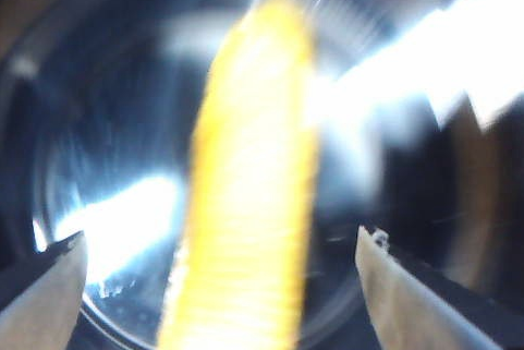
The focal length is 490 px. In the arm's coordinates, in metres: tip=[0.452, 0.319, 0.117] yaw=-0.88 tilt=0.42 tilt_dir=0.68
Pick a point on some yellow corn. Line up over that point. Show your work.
Yellow corn: at (246, 216)
Spot straight below the gripper: (232, 239)
Error right in the image ≈ 0.004 m
Error up in the image ≈ 0.006 m
Image right, in the arm's axes = (cos(yaw), sin(yaw)) = (cos(-0.88), sin(-0.88)) = (0.637, -0.771)
Image up, in the arm's axes = (-sin(yaw), cos(yaw)) = (0.771, 0.637)
Move = error right * image right + error up * image up = 0.004 * (0.637, -0.771) + 0.006 * (0.771, 0.637) = (0.007, 0.001) m
New position = tip + move = (0.452, 0.319) + (0.007, 0.001) = (0.459, 0.320) m
Length of the move = sqrt(0.007^2 + 0.001^2) = 0.007 m
Lined up already (within 0.02 m)? 0.007 < 0.02, so yes
